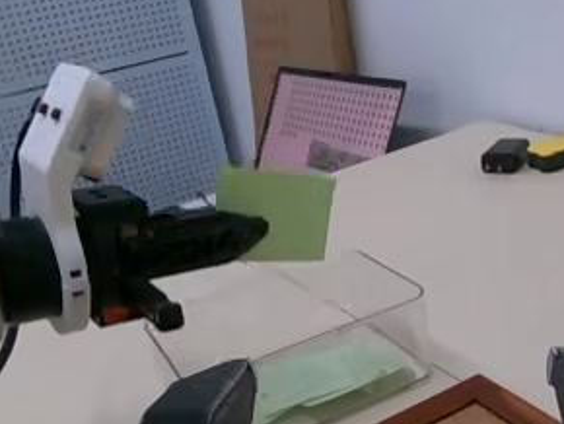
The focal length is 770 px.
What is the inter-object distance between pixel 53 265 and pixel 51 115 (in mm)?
67

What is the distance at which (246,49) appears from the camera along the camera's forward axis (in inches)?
55.28

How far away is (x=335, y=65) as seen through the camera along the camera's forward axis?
1.18 m

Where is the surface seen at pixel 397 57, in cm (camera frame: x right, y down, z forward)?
(16.5, -21.6, 109.5)

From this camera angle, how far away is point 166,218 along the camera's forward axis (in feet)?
1.29

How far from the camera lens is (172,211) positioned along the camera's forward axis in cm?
40.2

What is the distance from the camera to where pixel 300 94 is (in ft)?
3.94

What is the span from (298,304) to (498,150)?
0.36m

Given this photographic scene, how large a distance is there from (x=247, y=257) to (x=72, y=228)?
11.3cm

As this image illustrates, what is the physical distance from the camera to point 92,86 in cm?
34.4

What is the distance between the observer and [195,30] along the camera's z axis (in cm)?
160.2

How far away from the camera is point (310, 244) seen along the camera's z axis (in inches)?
18.02

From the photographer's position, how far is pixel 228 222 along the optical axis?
413 mm

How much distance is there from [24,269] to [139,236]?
5.6cm

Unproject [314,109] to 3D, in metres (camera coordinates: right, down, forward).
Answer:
(0.051, -0.150, 1.166)

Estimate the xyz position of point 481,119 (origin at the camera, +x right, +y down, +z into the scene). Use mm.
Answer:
(253, -115, 965)
